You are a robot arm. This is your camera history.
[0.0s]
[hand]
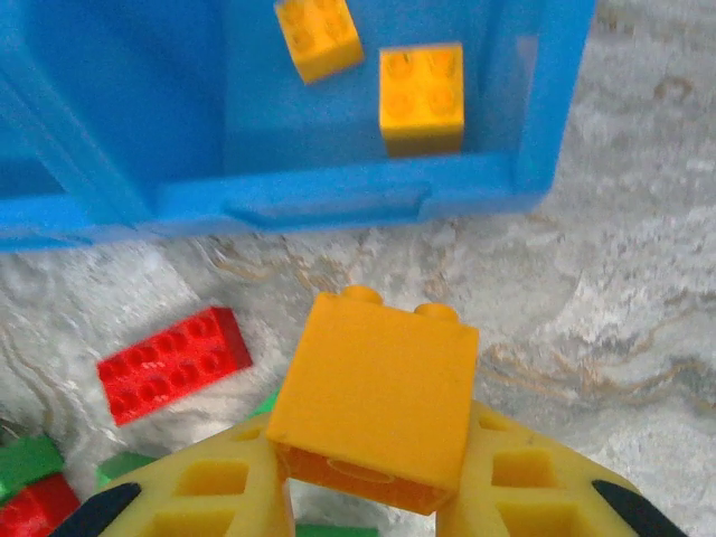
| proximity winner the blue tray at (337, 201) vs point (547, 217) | the blue tray at (337, 201) |
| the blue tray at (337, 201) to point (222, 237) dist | 8.4 centimetres |
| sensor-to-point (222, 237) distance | 21.7 centimetres |
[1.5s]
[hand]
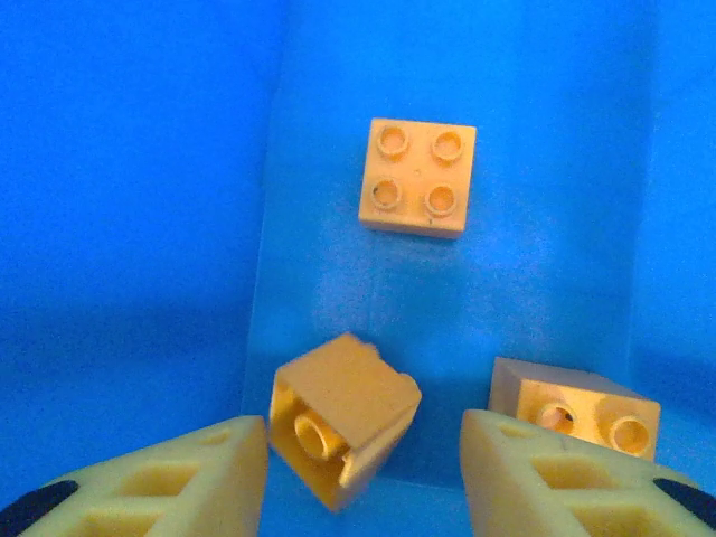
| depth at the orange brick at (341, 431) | 10.8 centimetres |
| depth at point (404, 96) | 15.1 centimetres |
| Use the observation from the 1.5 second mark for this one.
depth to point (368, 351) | 13.8 centimetres |
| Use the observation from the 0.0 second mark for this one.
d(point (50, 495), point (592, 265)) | 26.9 centimetres |
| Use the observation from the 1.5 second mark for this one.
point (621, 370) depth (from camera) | 13.6 centimetres |
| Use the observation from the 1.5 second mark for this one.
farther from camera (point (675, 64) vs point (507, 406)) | point (675, 64) |
